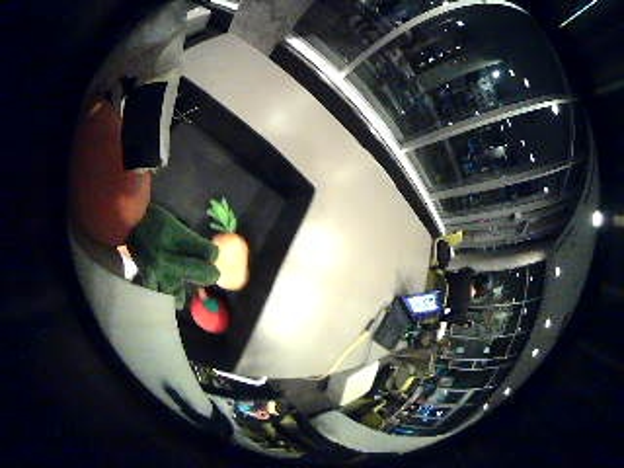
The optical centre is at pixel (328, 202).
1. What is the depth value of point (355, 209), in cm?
54.8 cm
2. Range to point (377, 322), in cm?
51.5 cm
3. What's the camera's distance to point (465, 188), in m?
1.962 m
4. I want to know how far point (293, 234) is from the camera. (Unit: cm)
23.7 cm
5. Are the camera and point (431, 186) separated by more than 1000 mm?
Yes
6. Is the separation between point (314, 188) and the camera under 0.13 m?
No
